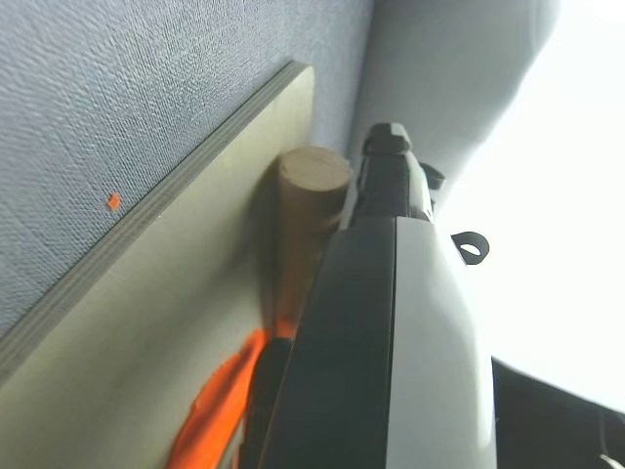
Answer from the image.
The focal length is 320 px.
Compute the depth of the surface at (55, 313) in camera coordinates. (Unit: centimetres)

5.2

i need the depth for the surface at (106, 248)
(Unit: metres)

0.058

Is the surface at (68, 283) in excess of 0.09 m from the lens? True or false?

false

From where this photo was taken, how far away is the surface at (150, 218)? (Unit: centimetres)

6.3

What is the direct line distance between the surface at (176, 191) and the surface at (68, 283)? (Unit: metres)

0.025

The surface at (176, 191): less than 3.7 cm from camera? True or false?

false

